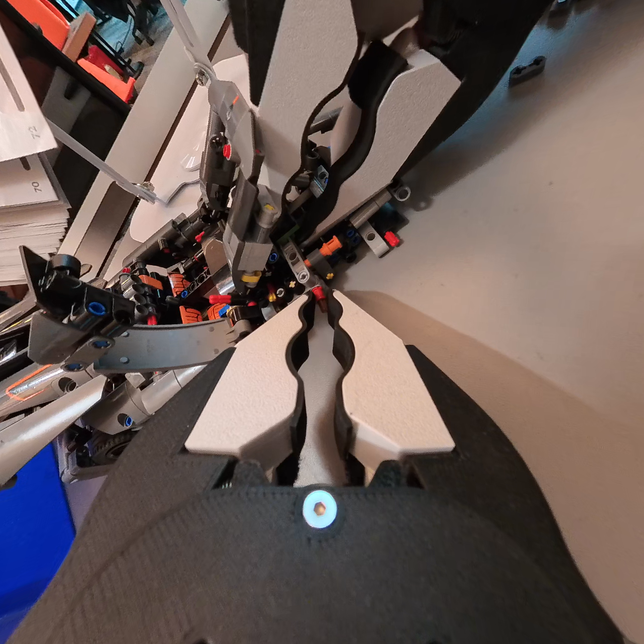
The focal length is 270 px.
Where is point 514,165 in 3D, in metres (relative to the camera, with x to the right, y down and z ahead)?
(0.097, -0.079, 0.136)

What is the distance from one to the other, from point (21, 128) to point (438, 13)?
14.5cm

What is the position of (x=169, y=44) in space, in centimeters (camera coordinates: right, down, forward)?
(-23.2, -42.4, 41.2)

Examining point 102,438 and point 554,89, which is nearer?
point 554,89

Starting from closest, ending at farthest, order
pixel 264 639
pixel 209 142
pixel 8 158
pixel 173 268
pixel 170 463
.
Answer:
1. pixel 264 639
2. pixel 170 463
3. pixel 8 158
4. pixel 209 142
5. pixel 173 268

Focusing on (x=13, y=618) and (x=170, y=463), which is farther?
(x=13, y=618)

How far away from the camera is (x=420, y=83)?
99 millimetres

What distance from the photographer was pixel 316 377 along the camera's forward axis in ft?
0.513

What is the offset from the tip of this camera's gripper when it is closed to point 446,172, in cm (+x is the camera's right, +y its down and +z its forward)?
(7.0, -6.8, 0.0)

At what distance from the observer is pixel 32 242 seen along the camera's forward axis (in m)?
0.124

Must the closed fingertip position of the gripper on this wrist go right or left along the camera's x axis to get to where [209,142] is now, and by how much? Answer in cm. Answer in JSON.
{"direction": "left", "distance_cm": 5.4}

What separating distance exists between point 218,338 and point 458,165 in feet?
0.526

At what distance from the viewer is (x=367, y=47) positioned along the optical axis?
0.396 ft

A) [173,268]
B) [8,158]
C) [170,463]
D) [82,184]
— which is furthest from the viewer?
[82,184]

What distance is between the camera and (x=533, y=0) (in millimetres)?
85

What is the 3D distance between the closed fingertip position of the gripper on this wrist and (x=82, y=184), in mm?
1224

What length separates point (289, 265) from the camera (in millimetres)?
156

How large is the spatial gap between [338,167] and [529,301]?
0.105 metres

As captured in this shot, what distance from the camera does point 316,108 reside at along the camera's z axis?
10.1 cm

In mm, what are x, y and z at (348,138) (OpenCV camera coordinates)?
(14, -95, 139)

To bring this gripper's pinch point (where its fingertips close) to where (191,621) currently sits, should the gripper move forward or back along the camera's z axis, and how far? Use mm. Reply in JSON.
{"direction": "back", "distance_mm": 114}

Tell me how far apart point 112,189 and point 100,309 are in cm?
39.6

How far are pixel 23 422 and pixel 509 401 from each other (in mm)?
236

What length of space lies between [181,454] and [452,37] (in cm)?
15.3

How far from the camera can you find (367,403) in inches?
2.90

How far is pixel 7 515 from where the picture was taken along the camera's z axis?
20.0 cm

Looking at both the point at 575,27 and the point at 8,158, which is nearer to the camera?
the point at 8,158
